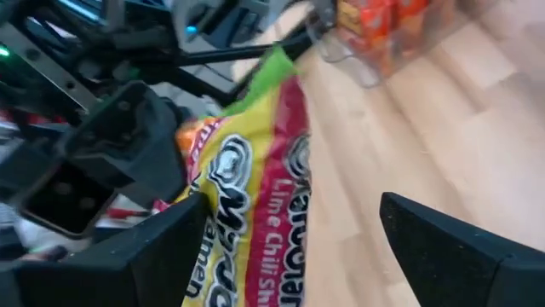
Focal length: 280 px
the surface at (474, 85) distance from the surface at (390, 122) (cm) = 11.7
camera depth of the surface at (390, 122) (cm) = 43.7
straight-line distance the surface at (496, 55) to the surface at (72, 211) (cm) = 49.5
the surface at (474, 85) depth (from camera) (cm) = 37.0
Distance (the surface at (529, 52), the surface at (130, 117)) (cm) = 45.2
